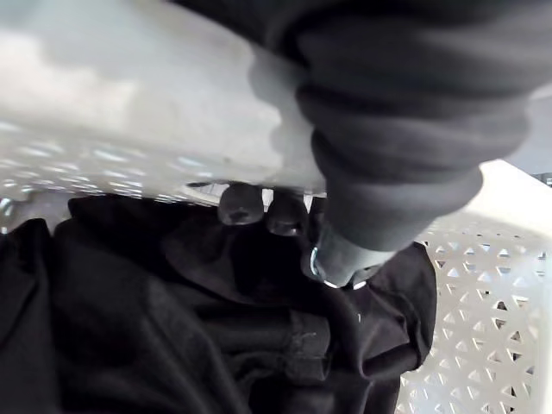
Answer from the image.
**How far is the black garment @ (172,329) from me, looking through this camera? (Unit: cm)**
Its depth is about 11.6cm.

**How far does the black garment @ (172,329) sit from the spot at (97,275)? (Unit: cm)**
About 4.7cm.

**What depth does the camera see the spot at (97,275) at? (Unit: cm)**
I'd estimate 12.7cm.

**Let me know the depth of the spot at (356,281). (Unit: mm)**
I'd estimate 103mm.

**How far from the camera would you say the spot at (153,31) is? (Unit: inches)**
Roughly 1.8in.

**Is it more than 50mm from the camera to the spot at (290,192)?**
Yep

